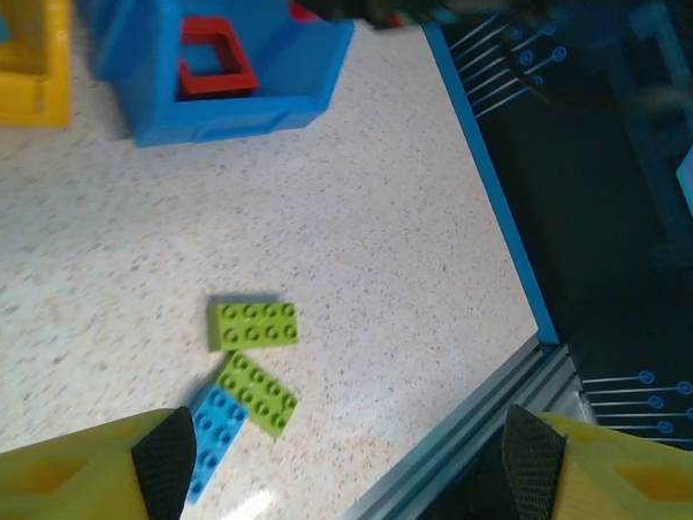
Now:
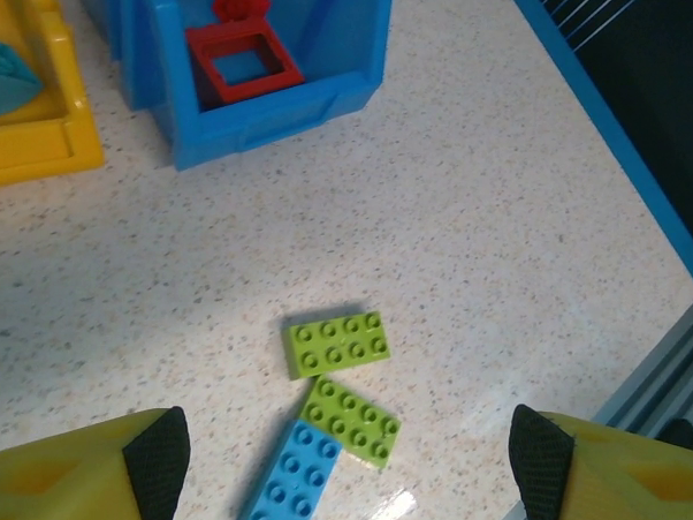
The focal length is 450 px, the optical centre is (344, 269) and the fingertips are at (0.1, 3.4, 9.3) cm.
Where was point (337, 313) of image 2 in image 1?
[257, 299]
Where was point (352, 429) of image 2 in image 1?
[258, 400]
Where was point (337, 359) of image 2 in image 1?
[255, 338]
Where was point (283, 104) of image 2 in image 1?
[243, 110]
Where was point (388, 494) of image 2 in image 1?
[279, 460]
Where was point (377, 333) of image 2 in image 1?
[290, 321]
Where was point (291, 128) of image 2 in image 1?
[243, 131]
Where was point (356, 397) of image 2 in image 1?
[264, 374]
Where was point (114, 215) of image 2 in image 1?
[64, 174]
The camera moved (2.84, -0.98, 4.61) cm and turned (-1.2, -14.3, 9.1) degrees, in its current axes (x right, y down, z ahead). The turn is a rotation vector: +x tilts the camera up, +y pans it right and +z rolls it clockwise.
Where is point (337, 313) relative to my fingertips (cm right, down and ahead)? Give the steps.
In image 1: (257, 299)
Lens distortion: small
Corrected for the turn = (257, 299) rotated by (1.2, 14.3, -9.1) degrees = (375, 293)
Disparity in x = 375 - 337 = 38 px
Pixels from centre = 375 - 344 = 31 px
Depth = (focal length × move right - pixels from centre × move ahead) / disparity = (450 × 2.84 - 31 × 4.61) / 38 = (1278 - 142.91) / 38 = 1135.09 / 38 = 29.9 cm
Right of the camera = (x - centre x) × depth / focal length = (337 - 344) × 29.9 / 450 = -0.5 cm
Down from the camera = (y - centre y) × depth / focal length = (313 - 269) × 29.9 / 450 = 2.9 cm
From the fingertips = (right, down, depth) - fingertips = (-0.5, 2.9, 29.9) - (0.1, 3.4, 9.3) = (-0.6, -0.5, 20.6) cm
Between the fingers? no
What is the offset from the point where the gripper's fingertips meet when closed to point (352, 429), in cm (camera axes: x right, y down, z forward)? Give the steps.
In image 1: (258, 400)
Lens distortion: small
Corrected for the turn = (258, 400) rotated by (1.2, 14.3, -9.1) degrees = (392, 391)
Disparity in x = 392 - 352 = 40 px
Pixels from centre = 392 - 344 = 48 px
Depth = (focal length × move right - pixels from centre × move ahead) / disparity = (450 × 2.84 - 48 × 4.61) / 40 = (1278 - 221.28) / 40 = 1056.72 / 40 = 26.4 cm
Right of the camera = (x - centre x) × depth / focal length = (352 - 344) × 26.4 / 450 = 0.5 cm
Down from the camera = (y - centre y) × depth / focal length = (429 - 269) × 26.4 / 450 = 9.4 cm
From the fingertips = (right, down, depth) - fingertips = (0.5, 9.4, 26.4) - (0.1, 3.4, 9.3) = (0.4, 6.0, 17.1) cm
Between the fingers? no
